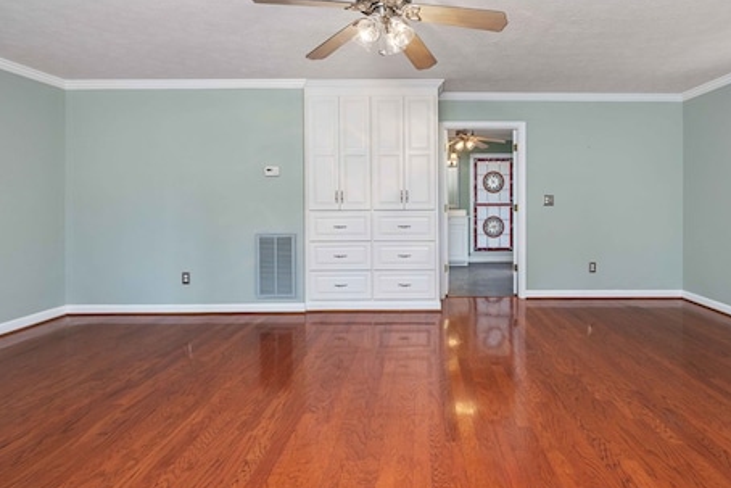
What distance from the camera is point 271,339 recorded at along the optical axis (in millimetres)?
3856

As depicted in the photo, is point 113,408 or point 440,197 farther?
point 440,197

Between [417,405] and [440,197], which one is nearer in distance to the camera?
[417,405]

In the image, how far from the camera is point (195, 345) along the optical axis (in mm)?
3770

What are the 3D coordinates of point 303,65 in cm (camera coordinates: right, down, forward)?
(-53, -161, 390)

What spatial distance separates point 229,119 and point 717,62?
467 centimetres

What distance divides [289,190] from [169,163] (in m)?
1.24

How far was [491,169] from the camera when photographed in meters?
7.88

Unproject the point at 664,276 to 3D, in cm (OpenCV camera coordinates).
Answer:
(345, 37, 461)

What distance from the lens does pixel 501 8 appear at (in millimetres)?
2512

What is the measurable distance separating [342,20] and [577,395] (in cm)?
278

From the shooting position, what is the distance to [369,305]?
4624mm

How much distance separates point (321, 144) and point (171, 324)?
7.31 ft

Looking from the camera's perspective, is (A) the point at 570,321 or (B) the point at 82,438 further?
(A) the point at 570,321

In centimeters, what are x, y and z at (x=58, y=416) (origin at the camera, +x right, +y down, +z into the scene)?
(-159, 89, 265)

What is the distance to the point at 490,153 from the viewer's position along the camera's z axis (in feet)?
25.9

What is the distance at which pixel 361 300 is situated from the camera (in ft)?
15.2

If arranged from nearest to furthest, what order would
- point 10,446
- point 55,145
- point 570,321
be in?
point 10,446
point 570,321
point 55,145

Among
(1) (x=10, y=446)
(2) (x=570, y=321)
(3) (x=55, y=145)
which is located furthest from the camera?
(3) (x=55, y=145)

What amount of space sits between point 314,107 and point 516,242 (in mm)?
2747

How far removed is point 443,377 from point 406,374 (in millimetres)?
244

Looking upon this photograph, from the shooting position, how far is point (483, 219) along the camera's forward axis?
7978 millimetres

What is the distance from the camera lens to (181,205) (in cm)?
476
